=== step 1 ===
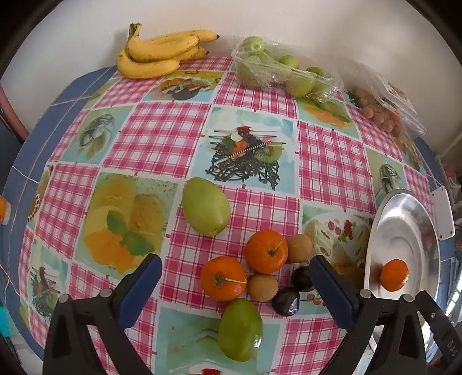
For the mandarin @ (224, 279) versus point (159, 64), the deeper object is point (159, 64).
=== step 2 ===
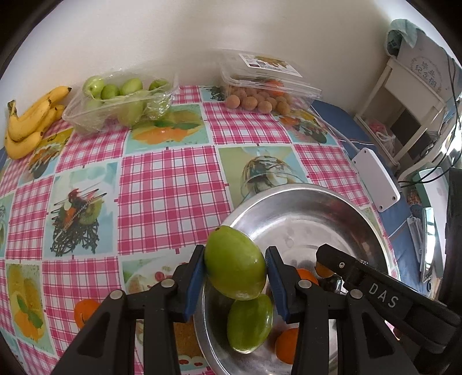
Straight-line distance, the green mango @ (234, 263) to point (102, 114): 251 mm.
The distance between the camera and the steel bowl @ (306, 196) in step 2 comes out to 187 mm.
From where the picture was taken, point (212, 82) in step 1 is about 255 mm away.
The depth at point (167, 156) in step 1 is 194 mm.
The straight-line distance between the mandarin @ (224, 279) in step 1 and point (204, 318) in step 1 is 55 mm.
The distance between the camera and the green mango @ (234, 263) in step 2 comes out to 98 mm.
